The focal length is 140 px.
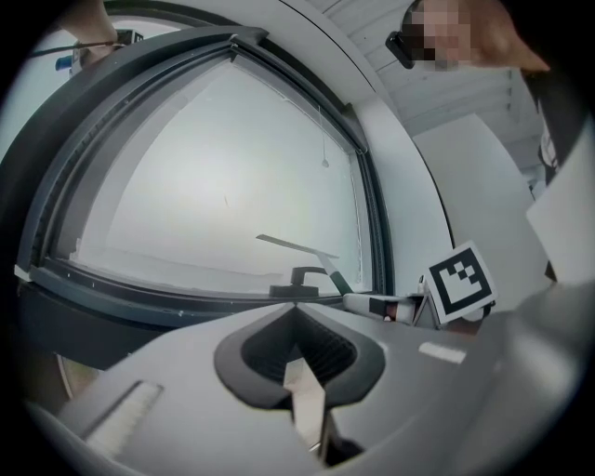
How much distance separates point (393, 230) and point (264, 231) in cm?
56.6

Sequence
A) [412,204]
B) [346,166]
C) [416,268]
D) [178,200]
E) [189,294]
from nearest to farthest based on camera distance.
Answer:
[189,294] < [178,200] < [416,268] < [412,204] < [346,166]

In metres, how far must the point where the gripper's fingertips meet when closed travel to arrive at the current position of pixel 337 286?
0.135

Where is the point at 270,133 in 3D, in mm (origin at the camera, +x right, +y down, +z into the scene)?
(-78, -303, 347)

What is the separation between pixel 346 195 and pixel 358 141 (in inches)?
13.84

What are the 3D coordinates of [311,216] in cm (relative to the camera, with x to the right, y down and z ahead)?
(4.2, -6.3, 39.2)

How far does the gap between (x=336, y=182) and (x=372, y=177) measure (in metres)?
0.258

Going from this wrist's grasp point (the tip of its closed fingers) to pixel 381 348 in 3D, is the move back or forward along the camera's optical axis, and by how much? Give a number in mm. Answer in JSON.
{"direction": "back", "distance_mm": 63}

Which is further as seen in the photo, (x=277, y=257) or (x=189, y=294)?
(x=277, y=257)

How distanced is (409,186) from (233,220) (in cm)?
72.2

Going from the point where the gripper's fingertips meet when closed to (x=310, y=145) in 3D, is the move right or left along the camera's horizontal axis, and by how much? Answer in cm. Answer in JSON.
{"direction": "right", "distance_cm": 4.5}

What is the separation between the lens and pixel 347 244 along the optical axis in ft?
1.633

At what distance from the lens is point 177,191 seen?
180 millimetres

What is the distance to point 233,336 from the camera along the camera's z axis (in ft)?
0.194

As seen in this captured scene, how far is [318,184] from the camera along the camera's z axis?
450 mm

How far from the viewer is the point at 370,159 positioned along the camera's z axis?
0.663 m

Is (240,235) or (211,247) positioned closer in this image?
(211,247)

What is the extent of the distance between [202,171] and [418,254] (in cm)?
71.8

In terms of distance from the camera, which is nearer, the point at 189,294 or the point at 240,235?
the point at 189,294

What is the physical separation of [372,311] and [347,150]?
82.1cm

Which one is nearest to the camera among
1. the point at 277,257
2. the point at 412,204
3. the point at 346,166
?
the point at 277,257

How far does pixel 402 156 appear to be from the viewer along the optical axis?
0.563 m

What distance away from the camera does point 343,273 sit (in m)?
0.446

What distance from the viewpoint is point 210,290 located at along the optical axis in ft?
0.627

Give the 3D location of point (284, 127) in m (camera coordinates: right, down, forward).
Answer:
(-0.040, -0.370, 0.398)

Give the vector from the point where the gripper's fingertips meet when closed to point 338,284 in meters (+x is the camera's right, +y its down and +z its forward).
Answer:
(0.064, 0.025, 0.119)

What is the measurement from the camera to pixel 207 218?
210 millimetres
